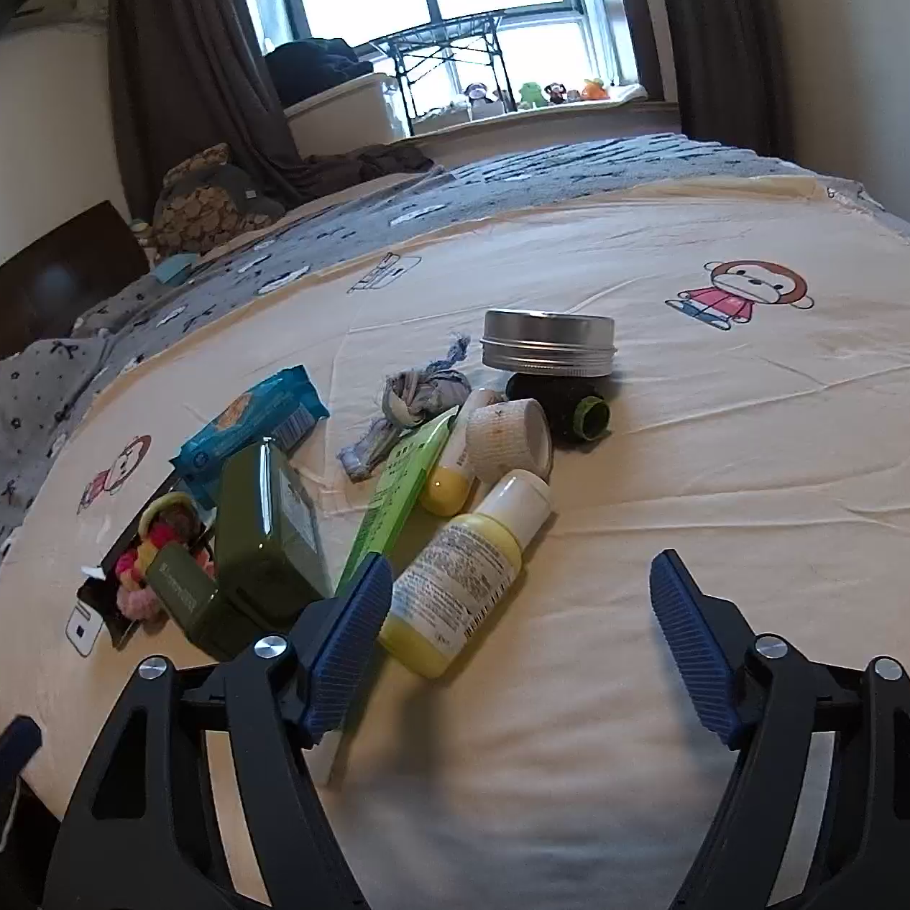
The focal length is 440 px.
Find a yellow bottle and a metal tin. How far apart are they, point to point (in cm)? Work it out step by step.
Yellow bottle: at (472, 561), depth ≈ 13.7 cm
Metal tin: at (520, 340), depth ≈ 19.6 cm
Difference in the image plane ≈ 8.6 cm
Depth difference = 19.6 − 13.7 = 5.9 cm
Distance = √(difference in the image plane² + depth difference²) = √(8.6² + 5.9²) = 10.4 cm
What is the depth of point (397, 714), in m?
0.122
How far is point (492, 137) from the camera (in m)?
1.296
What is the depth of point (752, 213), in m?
0.372
